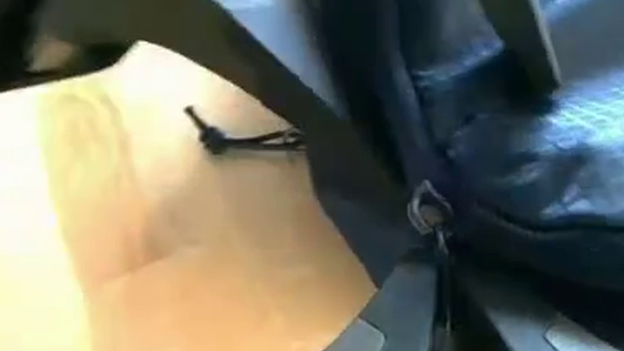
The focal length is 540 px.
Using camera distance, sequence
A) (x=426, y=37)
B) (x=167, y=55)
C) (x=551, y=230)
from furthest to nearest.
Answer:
(x=167, y=55) → (x=426, y=37) → (x=551, y=230)

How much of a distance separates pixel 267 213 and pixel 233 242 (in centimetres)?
1.5

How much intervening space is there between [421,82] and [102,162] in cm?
14.5

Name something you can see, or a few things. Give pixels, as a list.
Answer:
- thin black cord [242, 138]

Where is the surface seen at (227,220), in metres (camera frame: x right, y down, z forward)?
(-0.029, 0.016, 0.196)

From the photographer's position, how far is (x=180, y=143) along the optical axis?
0.706 ft

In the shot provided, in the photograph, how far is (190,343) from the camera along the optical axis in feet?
0.567

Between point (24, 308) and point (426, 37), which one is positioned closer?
point (426, 37)

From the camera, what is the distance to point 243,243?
0.624ft

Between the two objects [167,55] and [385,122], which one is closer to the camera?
[385,122]

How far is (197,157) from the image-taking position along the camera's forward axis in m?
0.212

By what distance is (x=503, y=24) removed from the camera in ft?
0.329

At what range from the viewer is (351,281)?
180 mm

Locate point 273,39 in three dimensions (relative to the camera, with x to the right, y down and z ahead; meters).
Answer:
(-0.008, -0.028, 0.115)

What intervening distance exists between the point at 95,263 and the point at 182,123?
0.203 ft

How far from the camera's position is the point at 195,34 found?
0.382ft

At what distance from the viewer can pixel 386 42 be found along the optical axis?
111 millimetres
